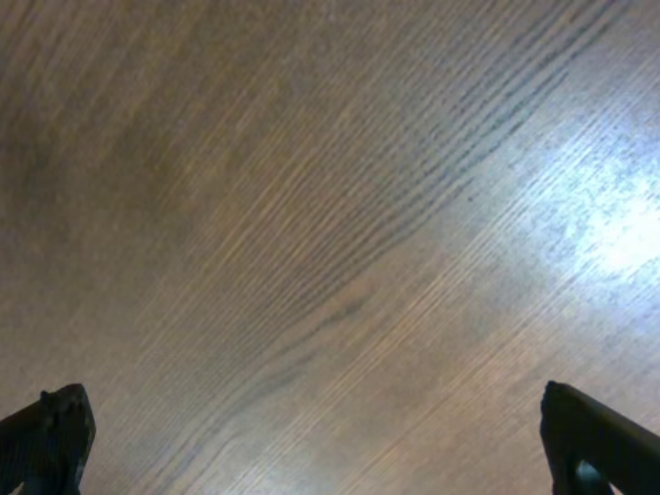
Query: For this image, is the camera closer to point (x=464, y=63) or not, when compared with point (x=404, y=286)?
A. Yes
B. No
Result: A. Yes
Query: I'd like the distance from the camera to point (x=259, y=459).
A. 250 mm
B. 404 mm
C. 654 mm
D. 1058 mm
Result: A. 250 mm
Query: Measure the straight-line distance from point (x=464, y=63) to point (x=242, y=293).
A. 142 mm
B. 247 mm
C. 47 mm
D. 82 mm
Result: A. 142 mm
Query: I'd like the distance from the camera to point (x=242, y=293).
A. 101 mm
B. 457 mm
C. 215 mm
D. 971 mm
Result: C. 215 mm
